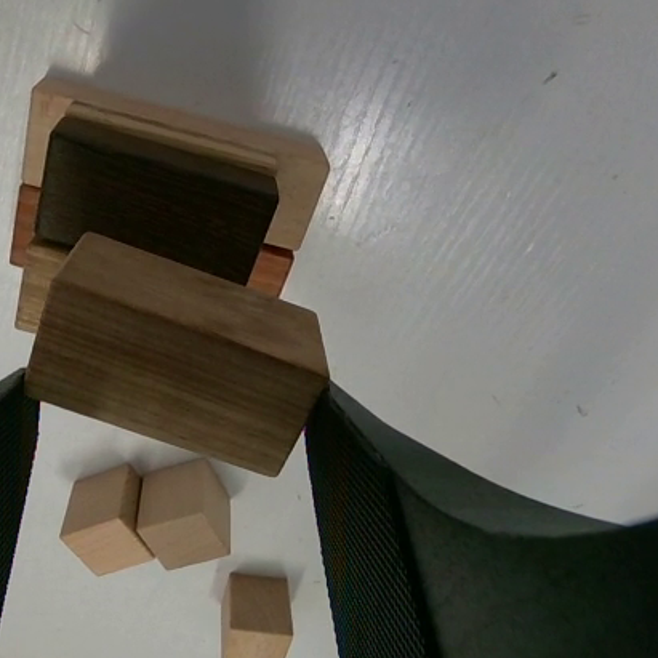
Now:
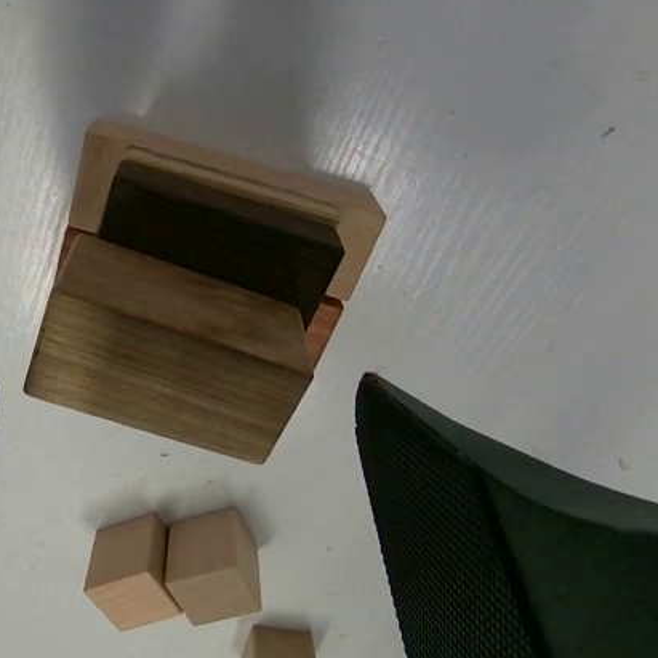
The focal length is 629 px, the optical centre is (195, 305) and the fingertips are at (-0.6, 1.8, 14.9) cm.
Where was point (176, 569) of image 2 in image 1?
[147, 516]
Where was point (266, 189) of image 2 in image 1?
[207, 141]
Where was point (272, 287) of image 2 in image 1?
[212, 235]
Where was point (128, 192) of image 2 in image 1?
[65, 146]
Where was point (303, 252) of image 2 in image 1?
[238, 200]
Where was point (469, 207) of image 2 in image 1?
[417, 156]
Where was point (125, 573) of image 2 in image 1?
[99, 520]
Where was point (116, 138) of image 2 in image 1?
[59, 94]
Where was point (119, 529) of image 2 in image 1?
[95, 480]
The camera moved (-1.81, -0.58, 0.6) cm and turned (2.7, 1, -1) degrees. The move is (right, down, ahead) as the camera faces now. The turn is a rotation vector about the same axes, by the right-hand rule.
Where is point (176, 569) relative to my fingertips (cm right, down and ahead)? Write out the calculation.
Same point in image 1: (147, 516)
Lens distortion: small
Without the rotation = (147, 516) rotated by (-2.7, -1, 1) degrees = (131, 549)
Parallax in x = 131 − 176 = -45 px
Pixels from centre = 131 − 195 = -64 px
Depth = (focal length × move right − pixels from centre × move ahead) / parallax = (629 × (-1.81) − (-64) × 0.6) / (-45) = (-1138.49 − (-38.4)) / (-45) = -1100.09 / (-45) = 24.4 cm
Right of the camera = (x − centre x) × depth / focal length = (176 − 195) × 24.4 / 629 = -0.7 cm
Down from the camera = (y − centre y) × depth / focal length = (569 − 305) × 24.4 / 629 = 10.2 cm
Offset = (right, down, depth) − fingertips = (-0.7, 10.2, 24.4) − (-0.6, 1.8, 14.9) = (-0.1, 8.4, 9.5) cm
Is that point where the fingertips would close? no
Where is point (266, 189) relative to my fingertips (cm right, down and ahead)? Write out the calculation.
Same point in image 1: (207, 141)
Lens distortion: small
Without the rotation = (207, 141) rotated by (-2.7, -1, 1) degrees = (199, 172)
Parallax in x = 199 − 266 = -67 px
Pixels from centre = 199 − 195 = 4 px
Depth = (focal length × move right − pixels from centre × move ahead) / parallax = (629 × (-1.81) − 4 × 0.6) / (-67) = (-1138.49 − 2.4) / (-67) = -1140.89 / (-67) = 17.0 cm
Right of the camera = (x − centre x) × depth / focal length = (266 − 195) × 17.0 / 629 = 1.9 cm
Down from the camera = (y − centre y) × depth / focal length = (189 − 305) × 17.0 / 629 = -3.1 cm
Offset = (right, down, depth) − fingertips = (1.9, -3.1, 17.0) − (-0.6, 1.8, 14.9) = (2.5, -4.9, 2.1) cm
Is that point where the fingertips would close? no
